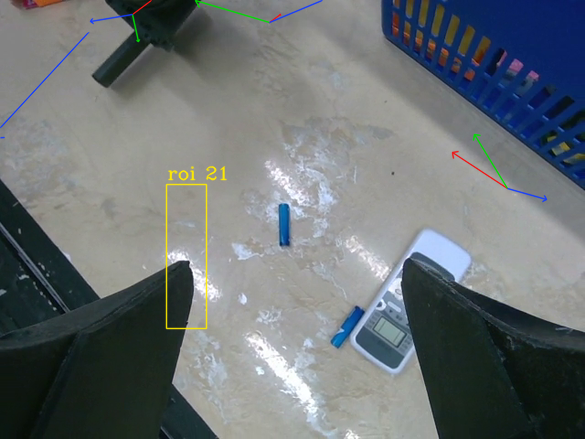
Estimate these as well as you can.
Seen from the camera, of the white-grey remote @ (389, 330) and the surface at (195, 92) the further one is the surface at (195, 92).
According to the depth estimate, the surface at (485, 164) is 35.8cm from the camera.
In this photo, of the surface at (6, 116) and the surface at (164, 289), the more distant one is the surface at (6, 116).
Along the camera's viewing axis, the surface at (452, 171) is 36.0cm out.
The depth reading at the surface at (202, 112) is 40.2cm.
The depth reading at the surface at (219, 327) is 35.6cm.
